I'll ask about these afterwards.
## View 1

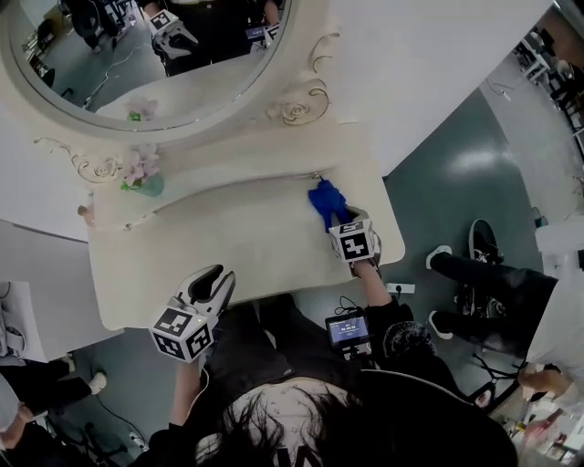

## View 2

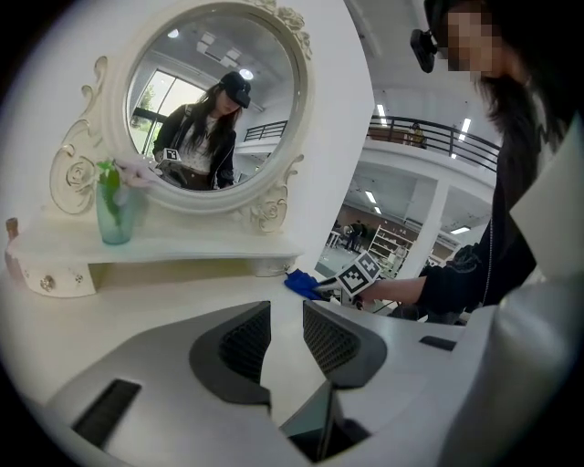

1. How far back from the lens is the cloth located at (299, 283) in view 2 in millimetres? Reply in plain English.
The camera is separated from the cloth located at (299, 283) in view 2 by 417 mm.
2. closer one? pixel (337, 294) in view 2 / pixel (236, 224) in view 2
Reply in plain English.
Comparing pixel (337, 294) in view 2 with pixel (236, 224) in view 2, the nearer to the camera is pixel (337, 294) in view 2.
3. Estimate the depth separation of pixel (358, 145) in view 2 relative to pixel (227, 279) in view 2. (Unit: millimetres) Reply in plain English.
The depth of pixel (358, 145) in view 2 exceeds that of pixel (227, 279) in view 2 by 450 mm.
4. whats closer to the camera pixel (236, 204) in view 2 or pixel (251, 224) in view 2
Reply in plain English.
Between pixel (236, 204) in view 2 and pixel (251, 224) in view 2, the one closer to the camera is pixel (236, 204) in view 2.
